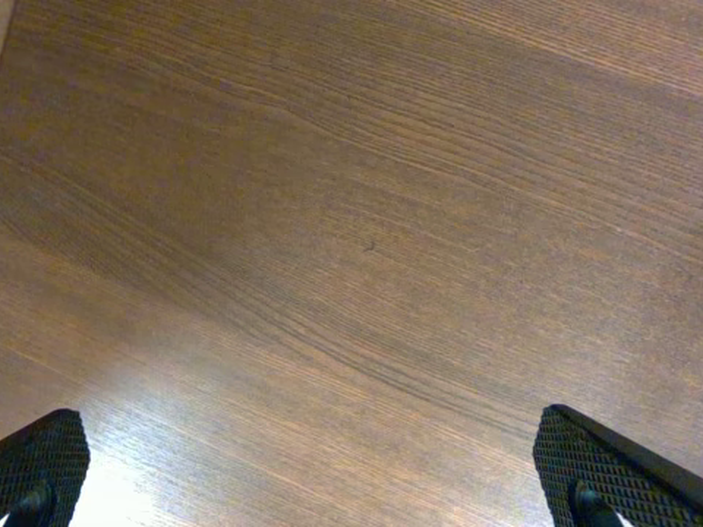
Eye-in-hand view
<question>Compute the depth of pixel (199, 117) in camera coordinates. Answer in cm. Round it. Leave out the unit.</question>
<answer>38</answer>
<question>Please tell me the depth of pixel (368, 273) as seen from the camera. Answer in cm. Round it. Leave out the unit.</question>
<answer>37</answer>
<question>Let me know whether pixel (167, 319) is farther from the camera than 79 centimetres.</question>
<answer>No.</answer>
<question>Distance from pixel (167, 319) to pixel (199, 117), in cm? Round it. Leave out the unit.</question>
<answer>17</answer>
